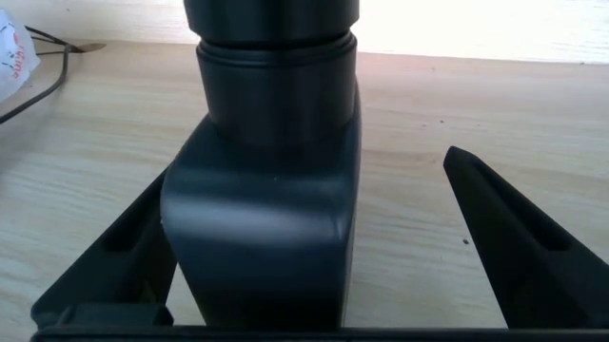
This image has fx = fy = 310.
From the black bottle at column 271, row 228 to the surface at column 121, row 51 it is 52 centimeters.
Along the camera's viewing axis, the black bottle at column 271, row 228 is 5 centimeters out.
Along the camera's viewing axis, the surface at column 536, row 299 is 7 centimeters out.
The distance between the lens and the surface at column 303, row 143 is 6 centimeters.
